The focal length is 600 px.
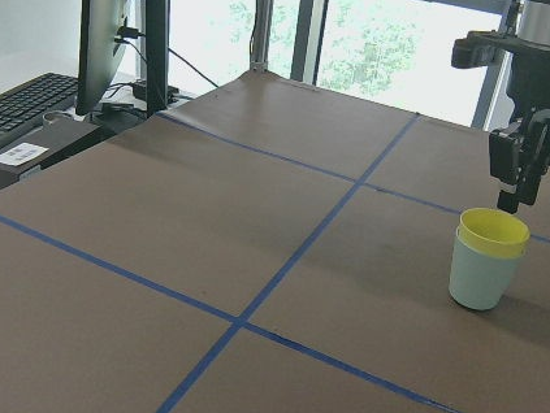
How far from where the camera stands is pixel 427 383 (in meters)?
0.601

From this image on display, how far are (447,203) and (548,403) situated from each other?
15.69 inches

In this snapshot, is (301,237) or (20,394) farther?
(301,237)

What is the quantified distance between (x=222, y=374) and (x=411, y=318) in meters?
0.232

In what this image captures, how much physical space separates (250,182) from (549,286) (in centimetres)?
44.1

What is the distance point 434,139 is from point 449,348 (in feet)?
1.959

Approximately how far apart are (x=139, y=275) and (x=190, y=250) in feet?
0.259

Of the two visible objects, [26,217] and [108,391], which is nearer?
[108,391]

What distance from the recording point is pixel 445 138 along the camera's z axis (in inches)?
46.26

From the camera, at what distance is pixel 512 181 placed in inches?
25.40

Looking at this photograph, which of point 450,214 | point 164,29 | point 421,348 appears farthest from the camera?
point 164,29

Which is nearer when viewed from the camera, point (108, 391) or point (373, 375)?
point (108, 391)

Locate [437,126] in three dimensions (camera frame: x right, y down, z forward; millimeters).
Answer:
(332, -164, 1226)

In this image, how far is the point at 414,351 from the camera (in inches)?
25.19

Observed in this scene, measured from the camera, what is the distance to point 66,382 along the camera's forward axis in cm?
55.1

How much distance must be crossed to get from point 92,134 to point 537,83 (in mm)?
770

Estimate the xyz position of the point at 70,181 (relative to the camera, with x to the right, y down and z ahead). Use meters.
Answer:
(-0.291, -0.036, 0.862)

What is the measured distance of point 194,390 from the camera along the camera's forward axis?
561 millimetres

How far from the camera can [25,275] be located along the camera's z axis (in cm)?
67.3

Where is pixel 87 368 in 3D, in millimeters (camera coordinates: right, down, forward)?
(-174, 151, 569)

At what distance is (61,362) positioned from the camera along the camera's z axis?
0.570 metres

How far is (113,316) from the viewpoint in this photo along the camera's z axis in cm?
63.4

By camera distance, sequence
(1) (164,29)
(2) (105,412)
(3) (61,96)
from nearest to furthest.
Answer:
(2) (105,412)
(1) (164,29)
(3) (61,96)
